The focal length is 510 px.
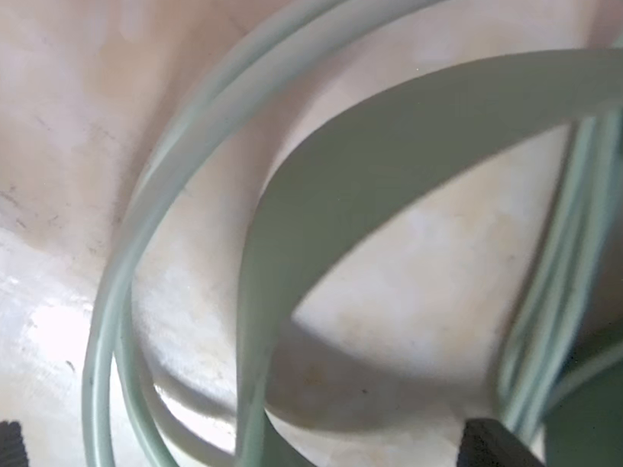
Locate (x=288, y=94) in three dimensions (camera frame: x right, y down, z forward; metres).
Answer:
(-0.006, -0.032, 0.123)

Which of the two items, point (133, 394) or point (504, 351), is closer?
point (133, 394)

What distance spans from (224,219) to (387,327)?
0.207ft

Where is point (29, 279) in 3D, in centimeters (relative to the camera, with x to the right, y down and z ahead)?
(-7.0, 1.1, 11.9)

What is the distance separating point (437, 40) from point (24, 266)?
116 mm

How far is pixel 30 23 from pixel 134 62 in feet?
0.07

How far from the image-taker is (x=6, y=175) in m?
0.11

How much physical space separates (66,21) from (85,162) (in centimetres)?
3.0

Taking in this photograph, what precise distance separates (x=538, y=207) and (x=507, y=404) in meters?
0.07

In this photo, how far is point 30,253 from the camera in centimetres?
11.7

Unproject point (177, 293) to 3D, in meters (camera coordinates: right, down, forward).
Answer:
(-0.036, 0.014, 0.135)

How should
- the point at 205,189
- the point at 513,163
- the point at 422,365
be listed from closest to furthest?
the point at 205,189 → the point at 513,163 → the point at 422,365

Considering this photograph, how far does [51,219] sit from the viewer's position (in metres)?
0.12

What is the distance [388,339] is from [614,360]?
0.240 ft

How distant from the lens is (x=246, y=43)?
0.11 m

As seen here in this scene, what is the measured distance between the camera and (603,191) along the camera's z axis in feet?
0.56

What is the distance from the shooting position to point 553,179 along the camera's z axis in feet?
0.54

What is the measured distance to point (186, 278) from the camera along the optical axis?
0.14m

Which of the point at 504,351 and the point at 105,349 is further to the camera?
the point at 504,351

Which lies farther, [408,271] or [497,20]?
[408,271]

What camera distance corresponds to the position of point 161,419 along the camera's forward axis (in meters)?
0.15

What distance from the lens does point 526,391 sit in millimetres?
187

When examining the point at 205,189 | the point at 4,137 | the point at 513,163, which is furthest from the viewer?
the point at 513,163
